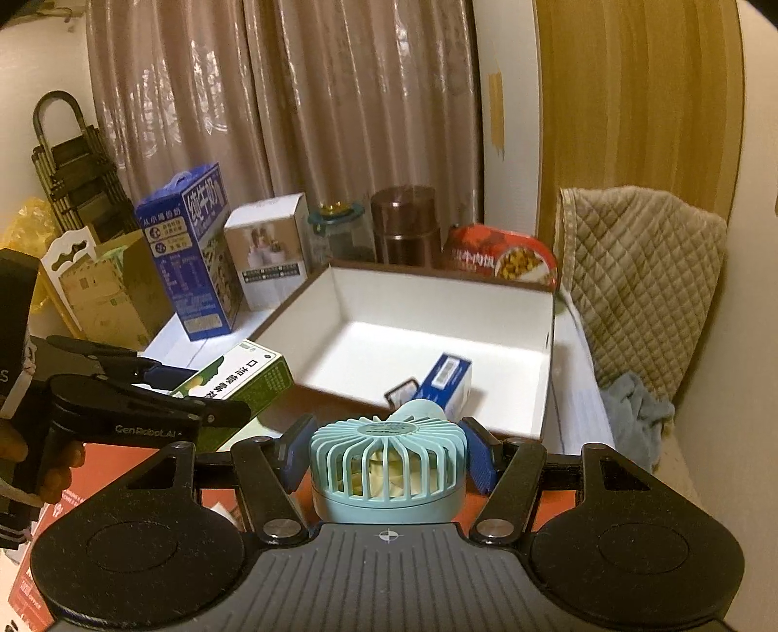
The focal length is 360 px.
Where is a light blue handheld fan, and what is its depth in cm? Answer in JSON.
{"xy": [389, 462], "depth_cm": 11.0}
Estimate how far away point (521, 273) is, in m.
0.55
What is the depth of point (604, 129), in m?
0.48
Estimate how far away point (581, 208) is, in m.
0.54
